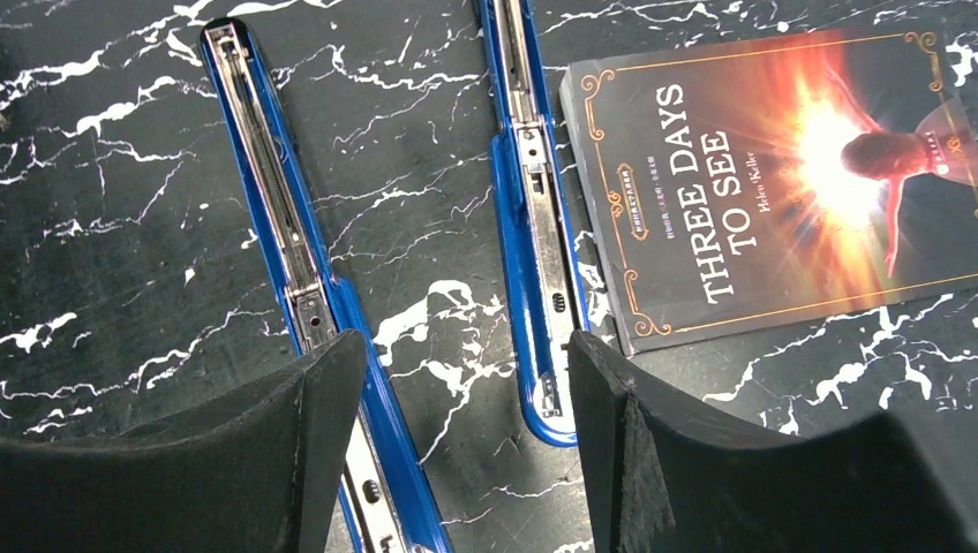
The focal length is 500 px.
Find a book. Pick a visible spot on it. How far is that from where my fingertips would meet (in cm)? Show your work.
Where the fingertips would meet: pixel (463, 340), depth ≈ 14.9 cm
Book: pixel (775, 152), depth ≈ 25.3 cm
Ahead = object depth - fingertip depth = 25.3 - 14.9 = 10.4 cm
Right of the fingertips ≈ 15.3 cm
Down from the fingertips ≈ -8.3 cm
Distance = √(ahead² + right² + down²) = √(10.4² + 15.3² + (-8.3)²) = 20.3 cm
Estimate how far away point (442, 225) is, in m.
0.247
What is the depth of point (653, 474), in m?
0.074
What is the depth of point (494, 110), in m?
0.263
